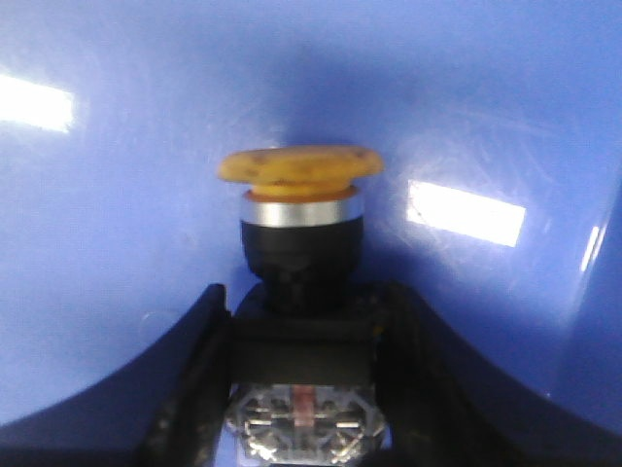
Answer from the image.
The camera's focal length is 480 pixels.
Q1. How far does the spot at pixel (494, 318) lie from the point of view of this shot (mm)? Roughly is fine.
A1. 134 millimetres

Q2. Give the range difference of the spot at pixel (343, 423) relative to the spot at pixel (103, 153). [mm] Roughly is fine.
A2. -29 millimetres

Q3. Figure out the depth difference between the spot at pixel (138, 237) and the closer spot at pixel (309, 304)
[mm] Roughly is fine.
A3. 36 millimetres

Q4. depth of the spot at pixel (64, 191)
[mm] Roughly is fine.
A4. 143 millimetres

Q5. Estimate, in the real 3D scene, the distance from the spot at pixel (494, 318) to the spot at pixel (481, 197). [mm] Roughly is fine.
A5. 34 millimetres

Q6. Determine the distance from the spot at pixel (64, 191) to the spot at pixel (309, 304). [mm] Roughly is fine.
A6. 86 millimetres

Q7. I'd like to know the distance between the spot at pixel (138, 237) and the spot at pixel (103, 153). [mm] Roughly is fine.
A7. 27 millimetres

